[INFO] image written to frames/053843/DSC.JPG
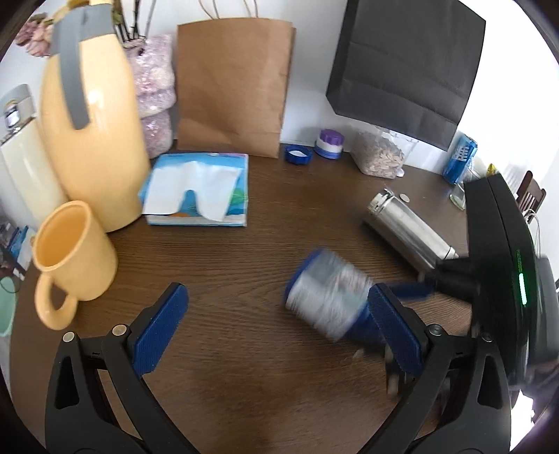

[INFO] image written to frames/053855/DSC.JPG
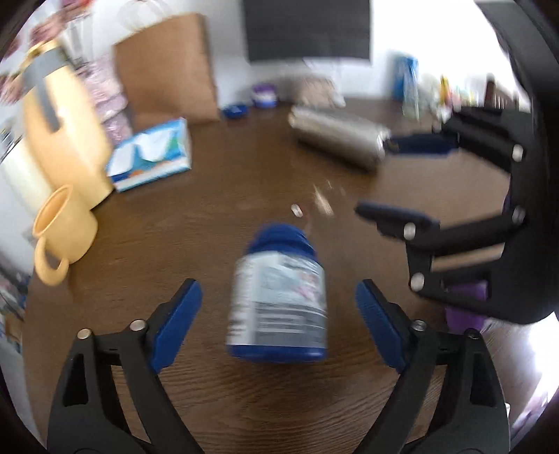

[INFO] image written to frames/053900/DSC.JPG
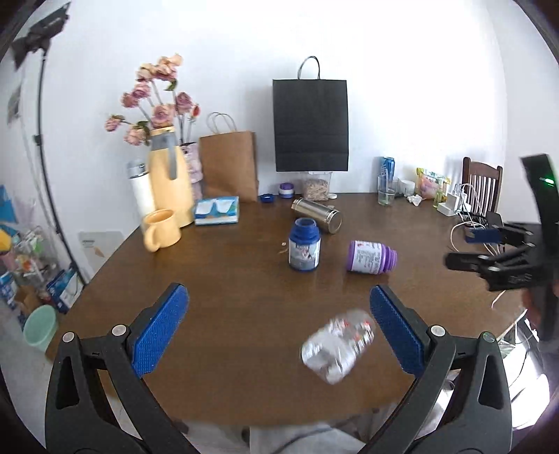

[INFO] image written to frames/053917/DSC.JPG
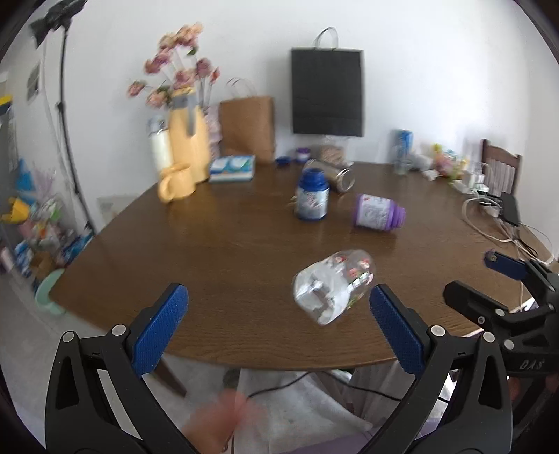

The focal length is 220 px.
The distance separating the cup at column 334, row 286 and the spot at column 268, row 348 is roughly 100 mm.
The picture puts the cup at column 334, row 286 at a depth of 211 mm.
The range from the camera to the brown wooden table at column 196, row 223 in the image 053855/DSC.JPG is 235 mm.
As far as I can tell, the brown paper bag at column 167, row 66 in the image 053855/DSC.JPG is 307 mm from the camera.
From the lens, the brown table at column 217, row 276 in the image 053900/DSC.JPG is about 421 mm away.
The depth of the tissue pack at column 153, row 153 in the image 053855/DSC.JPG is 243 mm.
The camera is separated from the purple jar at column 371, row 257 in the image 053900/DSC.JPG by 376 mm.
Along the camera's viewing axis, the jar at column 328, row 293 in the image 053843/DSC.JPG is 167 mm out.
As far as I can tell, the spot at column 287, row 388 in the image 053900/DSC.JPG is 212 mm from the camera.
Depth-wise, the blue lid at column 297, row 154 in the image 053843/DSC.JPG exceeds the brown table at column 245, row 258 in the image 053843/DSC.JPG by 160 mm.
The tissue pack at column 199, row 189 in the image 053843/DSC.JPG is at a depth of 222 mm.
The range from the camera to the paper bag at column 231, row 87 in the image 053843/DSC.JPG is 309 mm.
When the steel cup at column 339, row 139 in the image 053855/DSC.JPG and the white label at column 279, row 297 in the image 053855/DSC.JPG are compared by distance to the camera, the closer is the white label.
